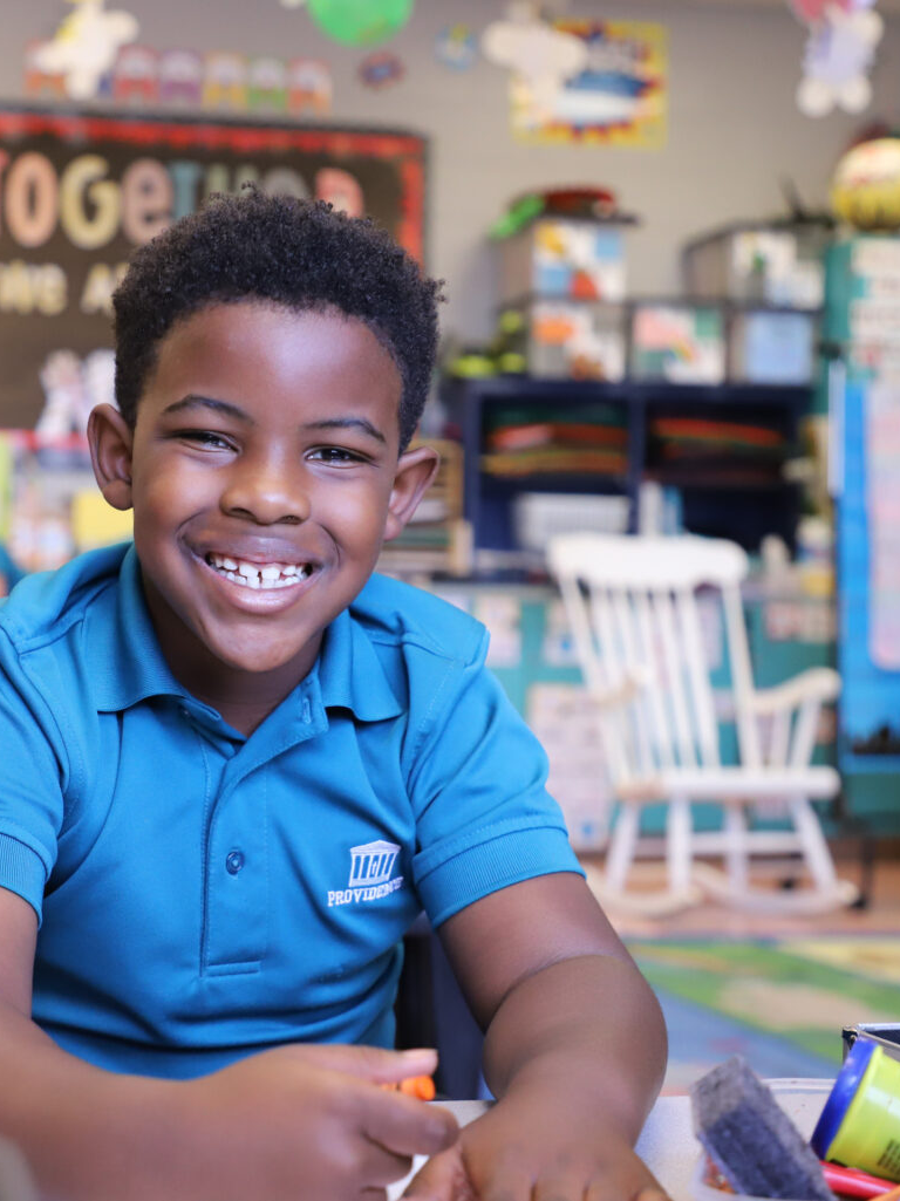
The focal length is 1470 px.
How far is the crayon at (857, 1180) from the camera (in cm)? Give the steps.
Opposite edges: (820, 1163), (894, 1184)
Physical span ≈ 3.2 cm
Span in the image = √((894 − 820)² + (1184 − 1163)²) = 77 px
Distance from the camera = focal length × physical span / span in the image = 1470 × 3.2 / 77 = 61.1 cm
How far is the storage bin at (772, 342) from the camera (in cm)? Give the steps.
Opposite edges: (728, 346), (815, 345)
Physical span ≈ 32.4 cm
Span in the image = √((815 − 728)² + (346 − 345)²) = 87 px
Distance from the camera = focal length × physical span / span in the image = 1470 × 32.4 / 87 = 547.4 cm
